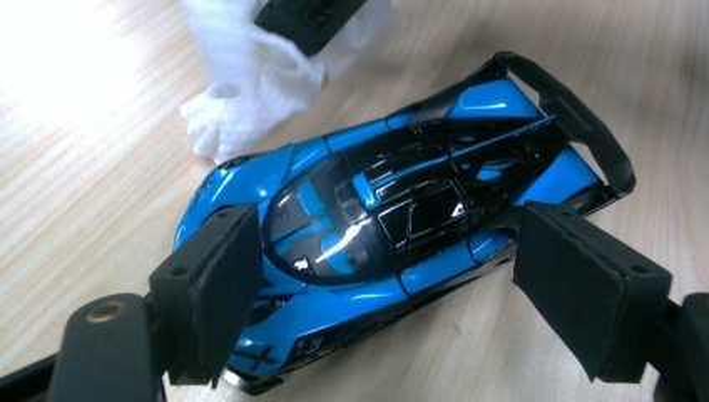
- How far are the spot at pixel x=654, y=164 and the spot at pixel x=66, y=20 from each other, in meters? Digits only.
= 0.285
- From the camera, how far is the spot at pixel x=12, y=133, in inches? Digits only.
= 5.7
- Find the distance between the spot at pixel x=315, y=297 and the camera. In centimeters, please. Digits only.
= 10.0
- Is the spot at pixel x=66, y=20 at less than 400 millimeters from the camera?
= yes
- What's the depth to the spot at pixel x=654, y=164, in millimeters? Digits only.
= 161
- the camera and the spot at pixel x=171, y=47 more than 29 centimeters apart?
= no
